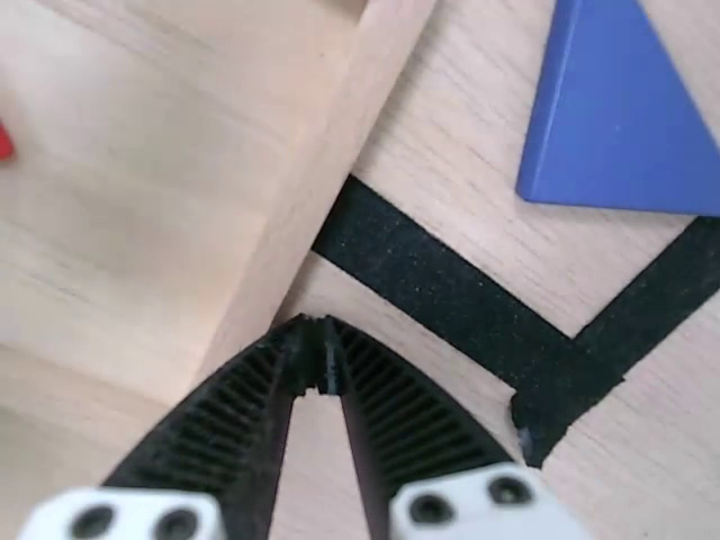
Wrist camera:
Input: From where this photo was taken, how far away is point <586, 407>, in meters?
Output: About 0.132 m.
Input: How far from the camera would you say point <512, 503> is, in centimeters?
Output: Maybe 7.5 cm.
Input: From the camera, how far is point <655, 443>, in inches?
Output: Estimated at 5.4 in.
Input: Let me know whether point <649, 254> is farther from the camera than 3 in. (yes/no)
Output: Yes
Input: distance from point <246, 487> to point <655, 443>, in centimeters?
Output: It comes to 11.4 cm.
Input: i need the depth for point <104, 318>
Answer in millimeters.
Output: 119 mm, roughly.
